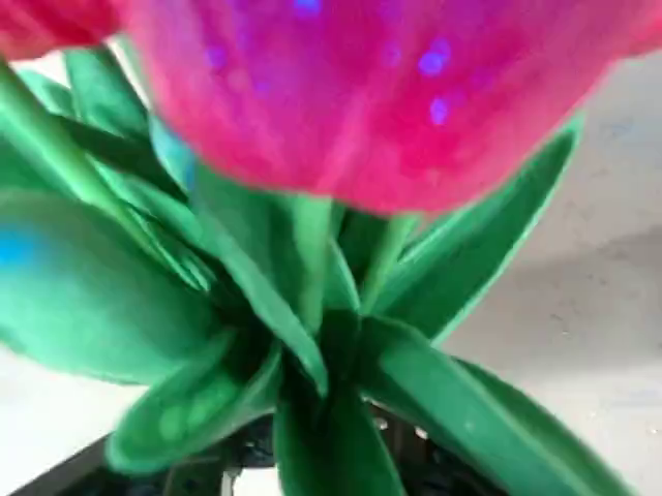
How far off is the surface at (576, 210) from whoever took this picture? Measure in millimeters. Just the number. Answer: 220
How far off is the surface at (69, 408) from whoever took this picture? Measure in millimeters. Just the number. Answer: 446
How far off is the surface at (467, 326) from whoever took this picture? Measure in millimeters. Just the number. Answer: 274
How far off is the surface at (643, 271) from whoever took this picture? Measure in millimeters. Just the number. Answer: 228
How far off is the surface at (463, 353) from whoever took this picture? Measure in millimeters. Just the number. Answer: 286
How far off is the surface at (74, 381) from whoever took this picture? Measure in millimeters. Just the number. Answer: 418
